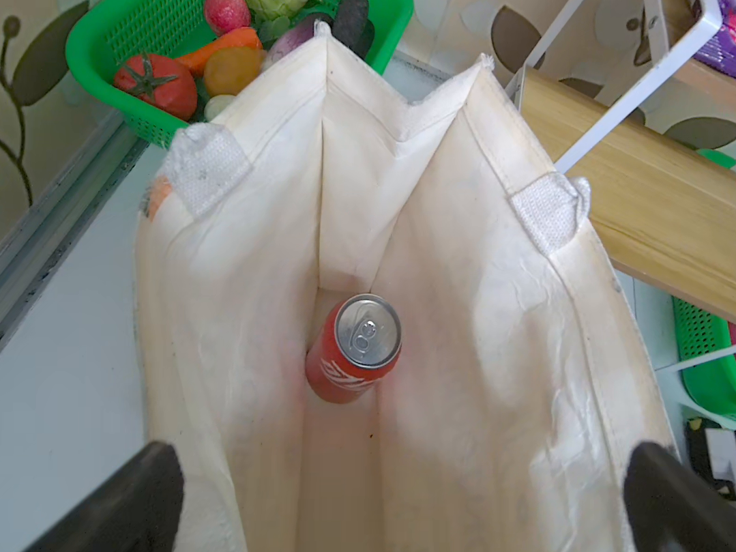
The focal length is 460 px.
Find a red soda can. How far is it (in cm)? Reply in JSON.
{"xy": [354, 353], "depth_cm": 34.0}
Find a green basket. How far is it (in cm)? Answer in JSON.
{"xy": [149, 17], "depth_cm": 48.5}
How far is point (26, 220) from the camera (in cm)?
44.4
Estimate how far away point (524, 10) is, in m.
0.642
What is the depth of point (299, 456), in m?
0.380
